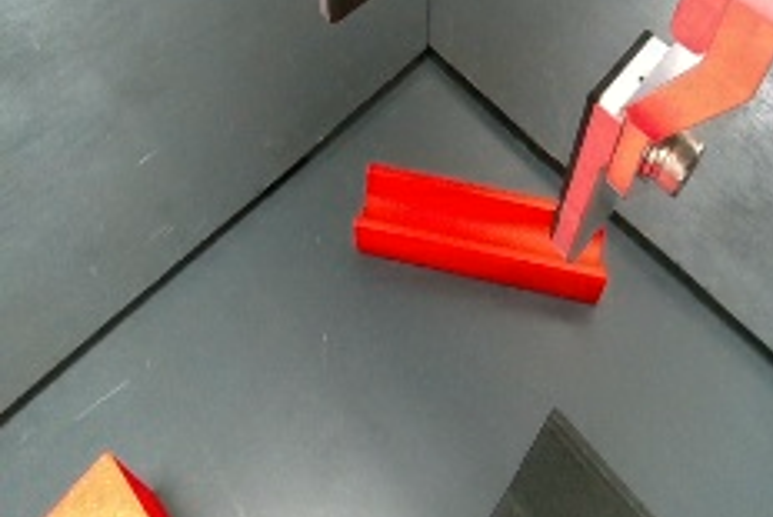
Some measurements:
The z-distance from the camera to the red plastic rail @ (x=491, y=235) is 0.326 metres.
